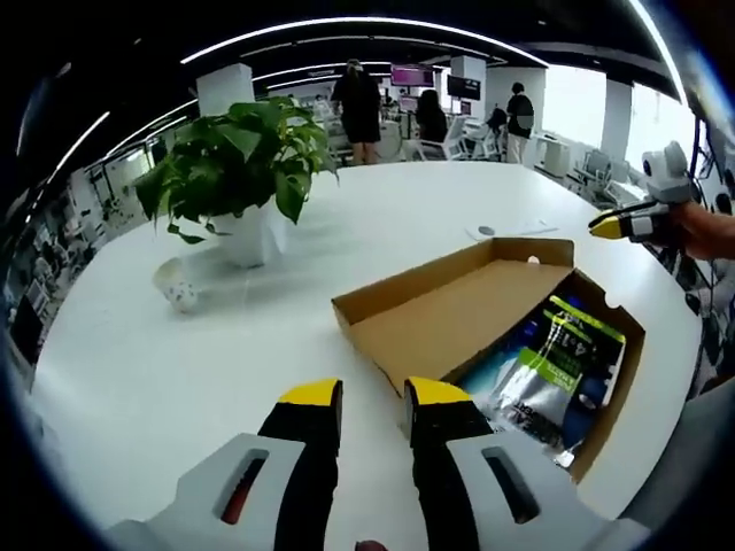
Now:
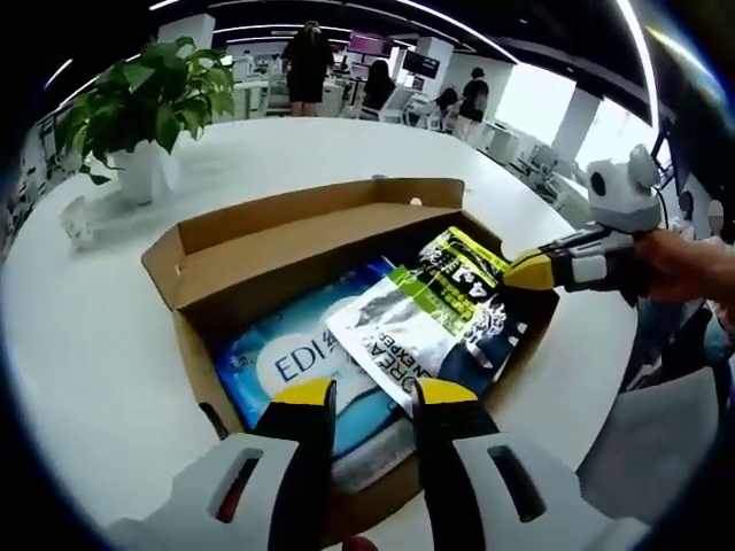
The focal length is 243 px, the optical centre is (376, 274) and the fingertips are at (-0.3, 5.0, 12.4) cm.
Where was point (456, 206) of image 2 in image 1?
[568, 263]
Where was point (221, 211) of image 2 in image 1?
[375, 287]
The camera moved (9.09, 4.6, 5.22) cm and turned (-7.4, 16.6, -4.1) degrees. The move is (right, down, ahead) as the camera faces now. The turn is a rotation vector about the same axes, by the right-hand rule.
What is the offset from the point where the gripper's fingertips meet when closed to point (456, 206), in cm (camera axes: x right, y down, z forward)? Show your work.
Match in image 1: (568, 263)
Lens distortion: too large to triangulate
Depth by eye ≈ 27.2 cm
Right of the camera ≈ 9.6 cm
Down from the camera ≈ -8.2 cm
From the fingertips = (right, down, depth) - fingertips = (9.6, -8.2, 27.2) - (-0.3, 5.0, 12.4) = (9.9, -13.2, 14.8) cm
Would closing now pinch that exact spot? no
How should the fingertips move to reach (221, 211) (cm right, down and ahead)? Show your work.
Match in image 1: (375, 287)
Lens distortion: too large to triangulate
Depth by eye ≈ 23.1 cm
Right of the camera ≈ -17.8 cm
Down from the camera ≈ -7.2 cm
From the fingertips = (right, down, depth) - fingertips = (-17.8, -7.2, 23.1) - (-0.3, 5.0, 12.4) = (-17.5, -12.2, 10.7) cm
Would closing now pinch that exact spot? no
